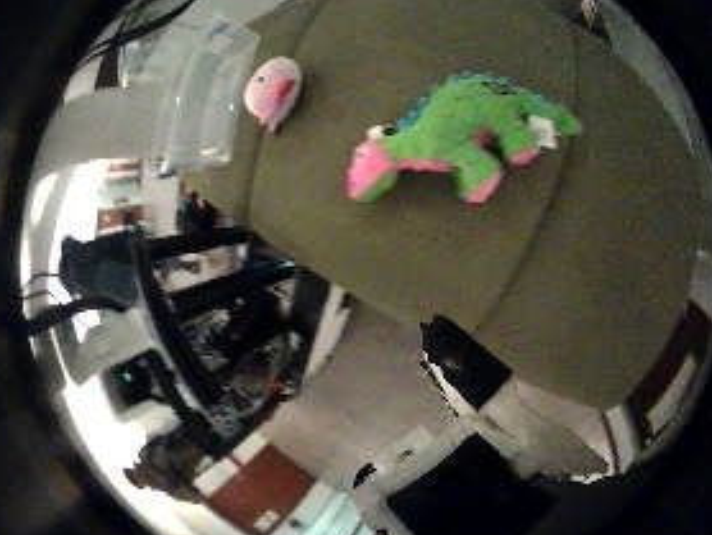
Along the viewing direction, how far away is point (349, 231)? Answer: 12.6 inches
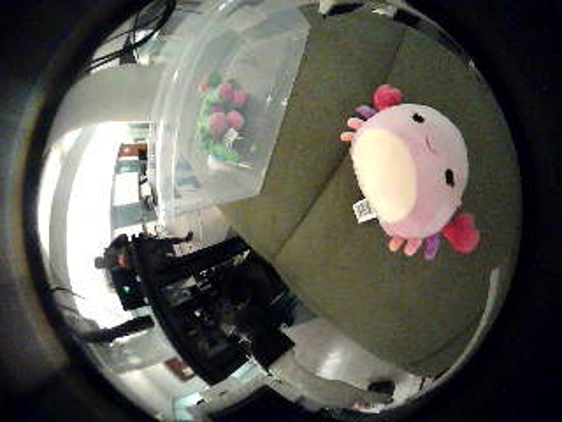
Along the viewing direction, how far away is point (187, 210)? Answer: 5.6 inches
